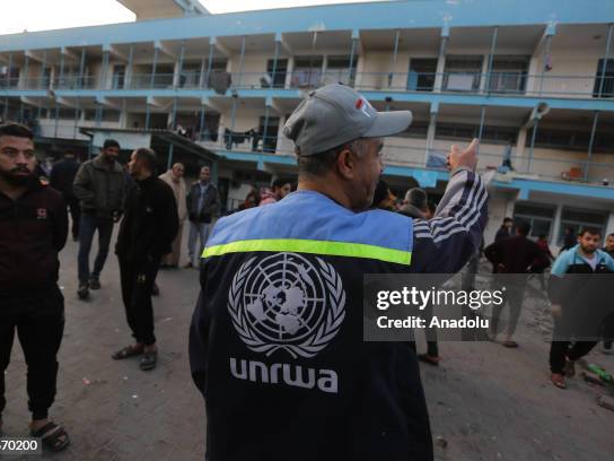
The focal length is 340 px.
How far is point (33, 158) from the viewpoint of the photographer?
2170mm

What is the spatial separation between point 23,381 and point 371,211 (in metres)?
3.26

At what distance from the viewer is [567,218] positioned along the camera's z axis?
1408 centimetres

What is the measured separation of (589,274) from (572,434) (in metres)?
1.75

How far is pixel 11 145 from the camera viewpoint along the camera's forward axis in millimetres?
2004

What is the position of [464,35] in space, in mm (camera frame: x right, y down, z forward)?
(6760, -8367, 14897)

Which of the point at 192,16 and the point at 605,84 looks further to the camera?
the point at 192,16

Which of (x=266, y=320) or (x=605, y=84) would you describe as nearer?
(x=266, y=320)

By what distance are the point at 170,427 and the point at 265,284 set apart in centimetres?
223

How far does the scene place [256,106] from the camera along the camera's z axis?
61.7 feet

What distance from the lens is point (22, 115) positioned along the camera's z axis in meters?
25.2

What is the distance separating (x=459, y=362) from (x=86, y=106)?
27.3 metres

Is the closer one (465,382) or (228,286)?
(228,286)

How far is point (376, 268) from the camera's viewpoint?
795mm

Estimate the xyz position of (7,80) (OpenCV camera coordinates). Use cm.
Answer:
(-2195, -1095, 2482)

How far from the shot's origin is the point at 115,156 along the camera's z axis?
4691 mm

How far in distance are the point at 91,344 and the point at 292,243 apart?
348 centimetres

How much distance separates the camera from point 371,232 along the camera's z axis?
2.69ft

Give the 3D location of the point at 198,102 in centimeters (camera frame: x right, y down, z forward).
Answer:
(-628, -738, 1971)

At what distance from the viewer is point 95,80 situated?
2346 centimetres

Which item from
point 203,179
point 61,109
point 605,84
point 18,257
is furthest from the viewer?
point 61,109

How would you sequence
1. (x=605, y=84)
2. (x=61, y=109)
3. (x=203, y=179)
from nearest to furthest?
(x=203, y=179)
(x=605, y=84)
(x=61, y=109)

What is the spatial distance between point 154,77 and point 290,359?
2327cm
